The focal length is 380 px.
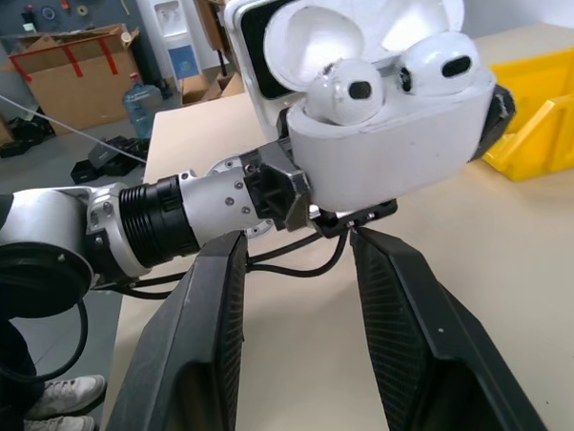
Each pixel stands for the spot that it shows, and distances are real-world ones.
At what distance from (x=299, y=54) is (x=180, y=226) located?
5.42 inches

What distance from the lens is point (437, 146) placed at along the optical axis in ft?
0.339

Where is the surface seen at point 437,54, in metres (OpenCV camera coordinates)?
(0.035, -0.038, 0.088)

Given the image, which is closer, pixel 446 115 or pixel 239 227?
pixel 446 115

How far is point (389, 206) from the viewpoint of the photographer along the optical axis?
18.3 cm

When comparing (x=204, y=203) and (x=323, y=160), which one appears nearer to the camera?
(x=323, y=160)

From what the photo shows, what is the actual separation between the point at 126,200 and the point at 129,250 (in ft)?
0.097

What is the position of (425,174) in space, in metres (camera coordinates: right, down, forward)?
(0.040, -0.012, 0.110)

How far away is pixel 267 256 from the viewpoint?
0.281m

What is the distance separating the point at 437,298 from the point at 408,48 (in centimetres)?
6.3

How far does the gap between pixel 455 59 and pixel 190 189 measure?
0.528ft

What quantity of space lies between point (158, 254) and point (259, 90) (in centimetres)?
11.5

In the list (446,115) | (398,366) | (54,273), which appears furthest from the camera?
(54,273)

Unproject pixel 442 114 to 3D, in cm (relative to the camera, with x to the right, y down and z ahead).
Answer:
(3.9, -2.5, 9.5)

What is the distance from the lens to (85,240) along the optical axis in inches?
8.49

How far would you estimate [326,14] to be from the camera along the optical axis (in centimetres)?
9.9

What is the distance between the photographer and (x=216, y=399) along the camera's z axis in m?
0.060

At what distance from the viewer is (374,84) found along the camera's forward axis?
9.0 centimetres

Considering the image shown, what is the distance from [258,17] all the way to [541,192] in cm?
28.7

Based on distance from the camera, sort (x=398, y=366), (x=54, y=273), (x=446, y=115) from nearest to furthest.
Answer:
(x=398, y=366) → (x=446, y=115) → (x=54, y=273)

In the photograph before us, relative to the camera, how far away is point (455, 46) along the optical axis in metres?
0.088

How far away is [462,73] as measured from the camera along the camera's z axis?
0.298 feet
